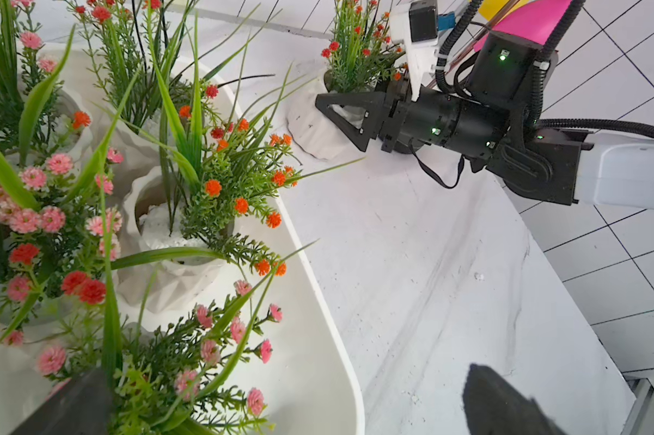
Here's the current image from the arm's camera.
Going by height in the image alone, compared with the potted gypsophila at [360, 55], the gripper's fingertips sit lower.
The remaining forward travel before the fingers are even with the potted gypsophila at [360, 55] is 35.8 cm.
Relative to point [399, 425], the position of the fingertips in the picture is higher.
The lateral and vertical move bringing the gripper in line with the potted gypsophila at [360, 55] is 9.4 cm to the right and 1.5 cm up.
